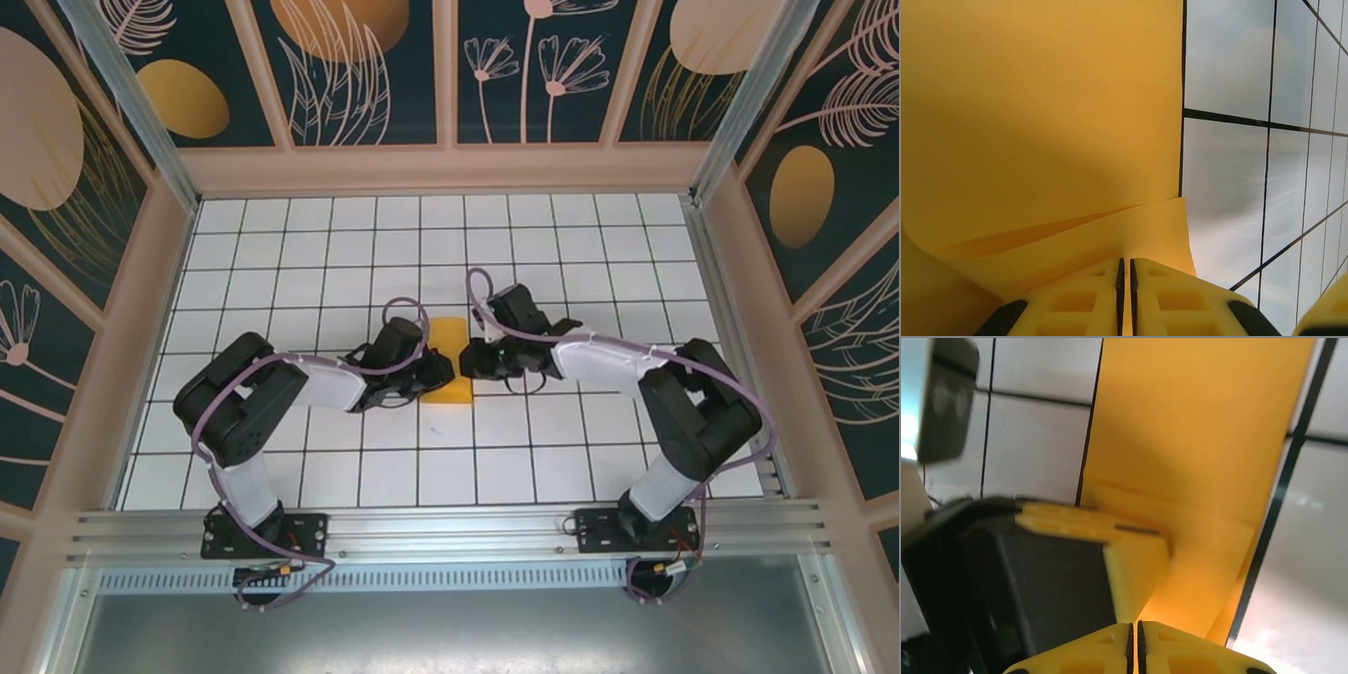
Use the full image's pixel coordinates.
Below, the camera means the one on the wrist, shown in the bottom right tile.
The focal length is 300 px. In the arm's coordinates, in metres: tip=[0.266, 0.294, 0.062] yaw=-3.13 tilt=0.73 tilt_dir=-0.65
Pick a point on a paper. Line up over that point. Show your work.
Paper: at (1206, 438)
Spot straight below the gripper: (1201, 598)
Offset right in the picture ≈ 0.005 m
Offset up in the picture ≈ 0.068 m
Picture right, in the arm's axes = (cos(yaw), sin(yaw)) = (cos(-3.13), sin(-3.13)) = (-1.000, -0.012)
Picture up, in the arm's axes = (-sin(yaw), cos(yaw)) = (0.012, -1.000)
Move = offset right * picture right + offset up * picture up = 0.005 * (-1.000, -0.012) + 0.068 * (0.012, -1.000) = (-0.004, -0.068) m
Goal = tip + move = (0.266, 0.294) + (-0.004, -0.068) = (0.262, 0.226) m
Length of the move = sqrt((-0.004)^2 + (-0.068)^2) = 0.068 m
Already lined up (within 0.02 m)? 0.068 >= 0.02, so no
